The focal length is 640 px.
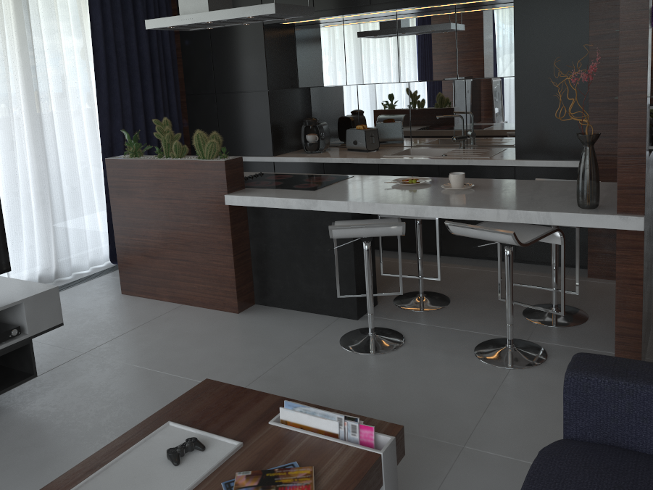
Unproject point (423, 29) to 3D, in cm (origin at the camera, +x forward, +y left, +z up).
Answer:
(499, -78, 172)

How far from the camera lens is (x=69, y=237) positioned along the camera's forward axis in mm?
5030

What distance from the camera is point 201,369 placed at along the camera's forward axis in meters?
3.33

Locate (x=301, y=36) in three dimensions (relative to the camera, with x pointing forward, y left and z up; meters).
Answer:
(5.54, 0.22, 1.85)

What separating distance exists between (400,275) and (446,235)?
4.41 ft

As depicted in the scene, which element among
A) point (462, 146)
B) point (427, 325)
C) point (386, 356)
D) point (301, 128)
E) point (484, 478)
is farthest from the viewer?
point (301, 128)

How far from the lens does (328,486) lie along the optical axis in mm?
1803

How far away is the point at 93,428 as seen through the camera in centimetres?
284

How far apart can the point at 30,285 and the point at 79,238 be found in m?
1.95

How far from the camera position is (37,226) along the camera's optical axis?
15.6ft

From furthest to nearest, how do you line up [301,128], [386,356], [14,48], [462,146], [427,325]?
1. [301,128]
2. [462,146]
3. [14,48]
4. [427,325]
5. [386,356]

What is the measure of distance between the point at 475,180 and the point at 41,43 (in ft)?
10.7

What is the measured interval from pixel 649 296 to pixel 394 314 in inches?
53.8

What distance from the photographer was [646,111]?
8.56 ft

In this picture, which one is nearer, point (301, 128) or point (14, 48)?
point (14, 48)

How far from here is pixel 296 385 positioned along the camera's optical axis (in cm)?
310

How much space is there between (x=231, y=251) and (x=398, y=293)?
106cm

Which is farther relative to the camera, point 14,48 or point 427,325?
point 14,48

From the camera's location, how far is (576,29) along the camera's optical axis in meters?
4.01

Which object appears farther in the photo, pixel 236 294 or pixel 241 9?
pixel 236 294

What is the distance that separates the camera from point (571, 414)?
203cm

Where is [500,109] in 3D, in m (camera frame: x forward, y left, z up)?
(5.05, -1.39, 1.08)

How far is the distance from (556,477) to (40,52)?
4378mm
